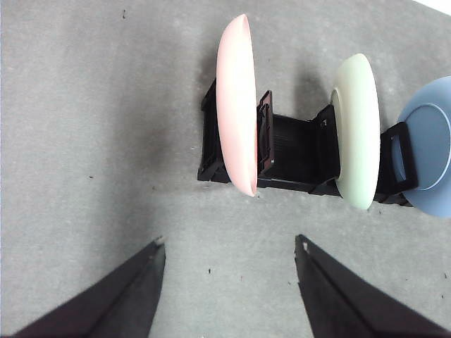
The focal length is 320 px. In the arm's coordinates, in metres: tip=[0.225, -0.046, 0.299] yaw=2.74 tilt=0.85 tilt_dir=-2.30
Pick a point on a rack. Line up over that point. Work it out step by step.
Rack: at (289, 151)
Spot straight below the gripper: (147, 294)
Error right in the picture: about 0.186 m
Error up in the picture: about 0.203 m
Picture right, in the arm's axes = (cos(yaw), sin(yaw)) = (cos(2.74), sin(2.74)) = (-0.920, 0.391)
Picture up, in the arm's axes = (-sin(yaw), cos(yaw)) = (-0.391, -0.920)
Move = error right * picture right + error up * picture up = 0.186 * (-0.920, 0.391) + 0.203 * (-0.391, -0.920) = (-0.250, -0.114) m
Goal = tip + move = (0.225, -0.046) + (-0.250, -0.114) = (-0.025, -0.160) m
Distance to move = sqrt((-0.250)^2 + (-0.114)^2) = 0.275 m
Lined up before the move (within 0.02 m)? 0.275 >= 0.02, so no
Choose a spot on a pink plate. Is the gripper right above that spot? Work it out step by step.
Pink plate: at (237, 105)
Spot straight below the gripper: (147, 294)
Error right in the picture: about 0.043 m
Error up in the picture: about 0.145 m
Picture right, in the arm's axes = (cos(yaw), sin(yaw)) = (cos(2.74), sin(2.74)) = (-0.920, 0.391)
Picture up, in the arm's axes = (-sin(yaw), cos(yaw)) = (-0.391, -0.920)
Move = error right * picture right + error up * picture up = 0.043 * (-0.920, 0.391) + 0.145 * (-0.391, -0.920) = (-0.096, -0.117) m
Goal = tip + move = (0.225, -0.046) + (-0.096, -0.117) = (0.129, -0.163) m
Distance to move = sqrt((-0.096)^2 + (-0.117)^2) = 0.151 m
Lined up (within 0.02 m)? 0.151 >= 0.02, so no
